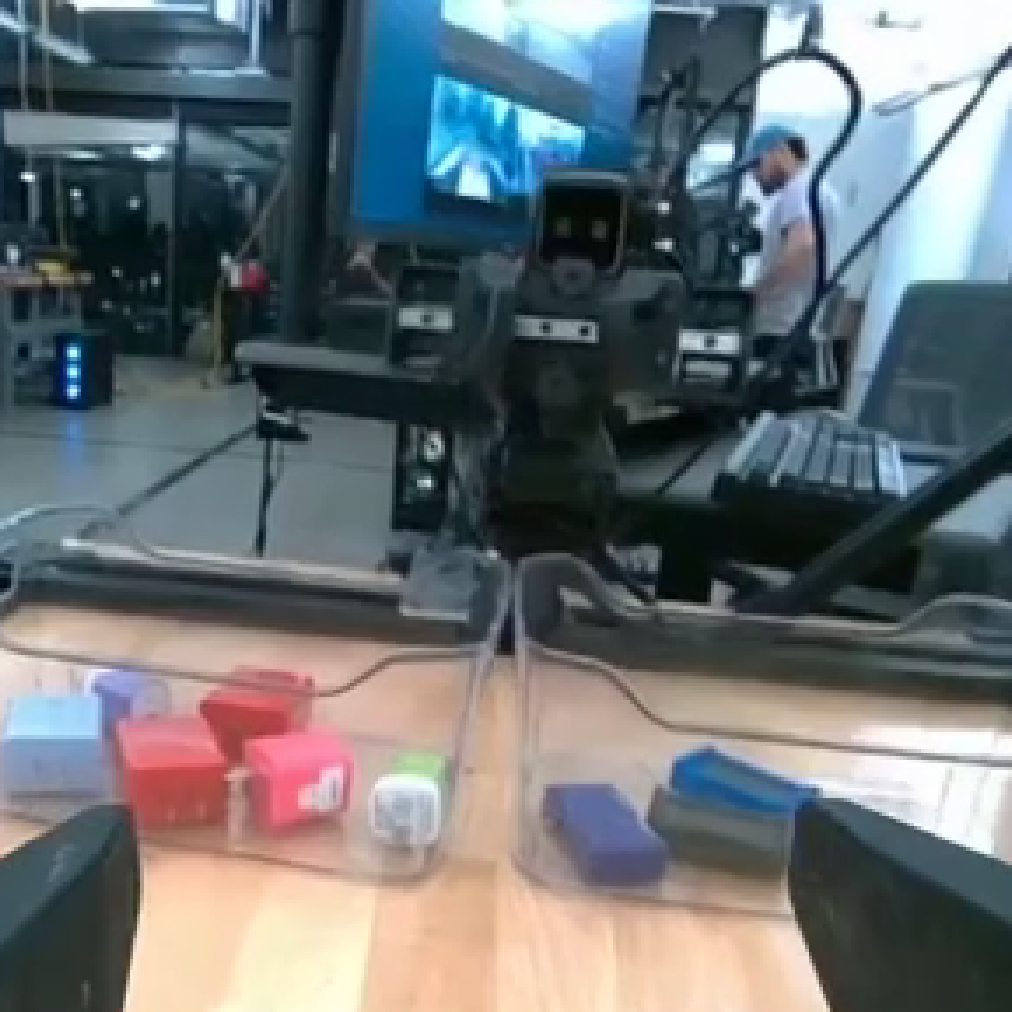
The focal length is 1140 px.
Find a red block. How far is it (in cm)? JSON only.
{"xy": [162, 747], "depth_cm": 47.8}
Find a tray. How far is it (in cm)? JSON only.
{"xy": [271, 730], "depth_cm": 51.4}
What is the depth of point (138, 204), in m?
5.634
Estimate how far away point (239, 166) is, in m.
5.615
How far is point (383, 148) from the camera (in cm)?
114.6
